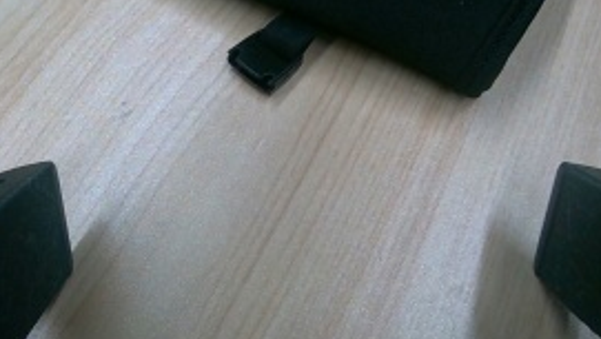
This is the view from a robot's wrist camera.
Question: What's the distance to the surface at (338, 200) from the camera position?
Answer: 10.3 cm

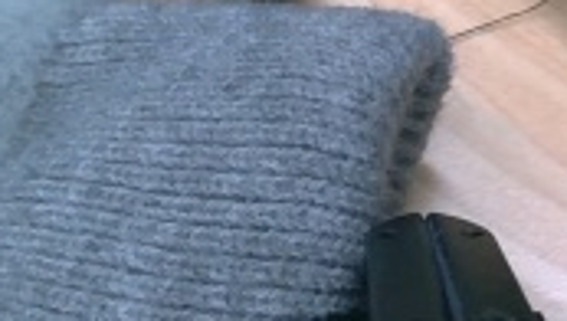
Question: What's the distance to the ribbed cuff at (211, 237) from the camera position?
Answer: 11.4 cm

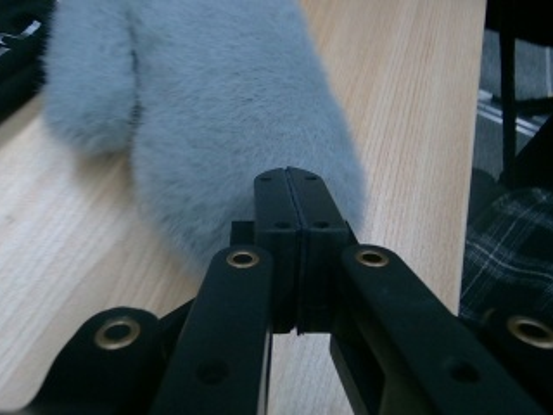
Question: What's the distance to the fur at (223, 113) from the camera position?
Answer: 11.9 cm

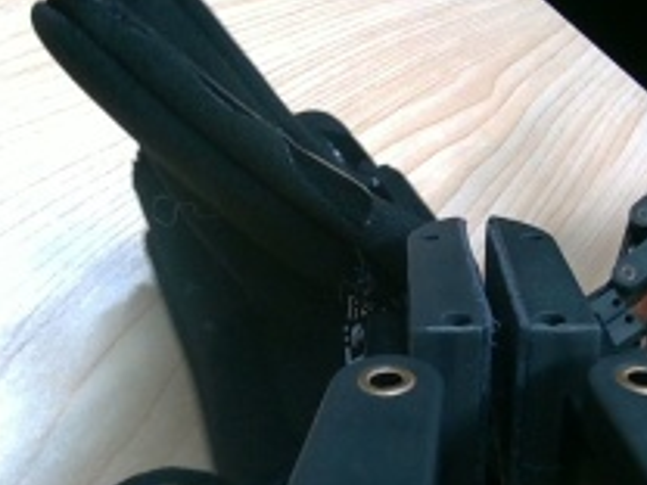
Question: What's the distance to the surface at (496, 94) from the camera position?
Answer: 33.8 cm

